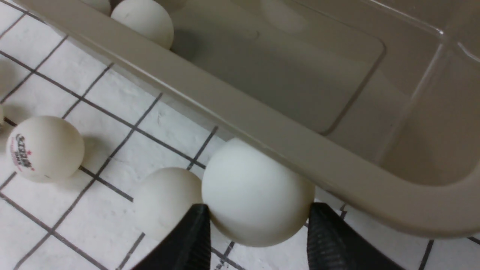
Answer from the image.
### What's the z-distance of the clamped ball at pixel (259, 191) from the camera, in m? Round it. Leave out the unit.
0.11

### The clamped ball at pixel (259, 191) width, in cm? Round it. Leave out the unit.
4

